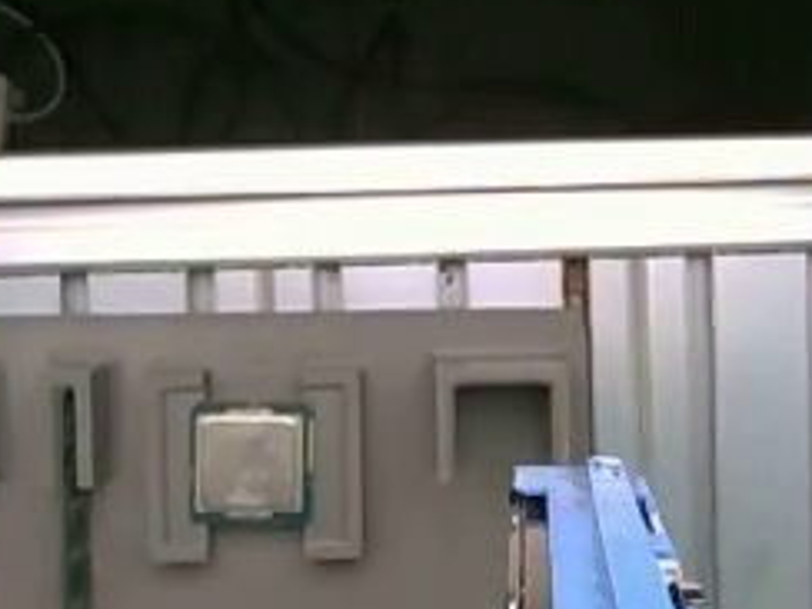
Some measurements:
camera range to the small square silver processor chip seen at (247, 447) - 15.8 in
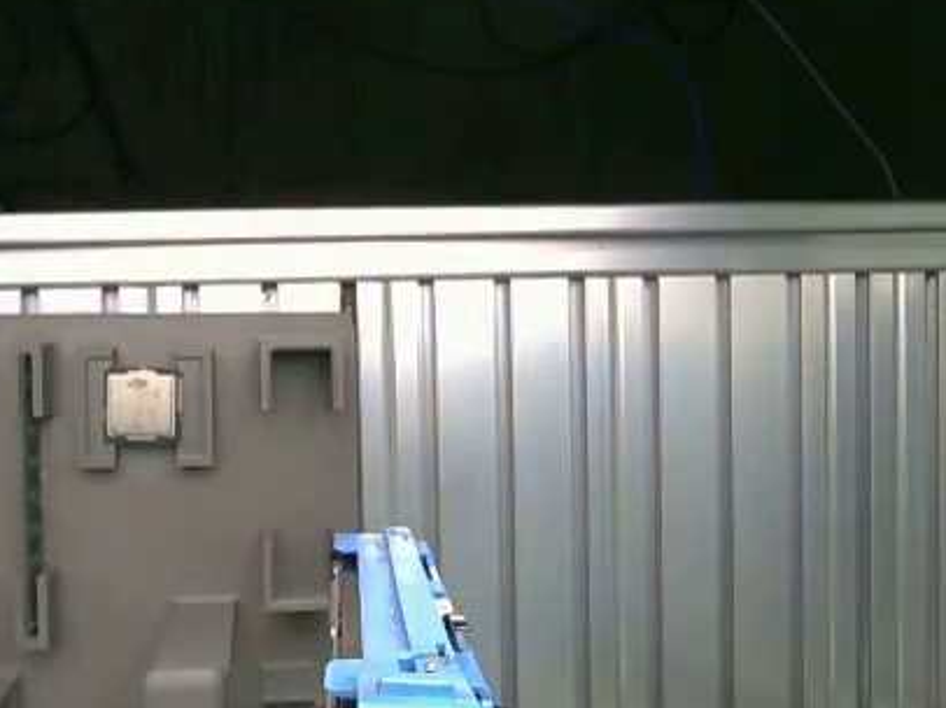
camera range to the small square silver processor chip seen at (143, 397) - 17.5 in
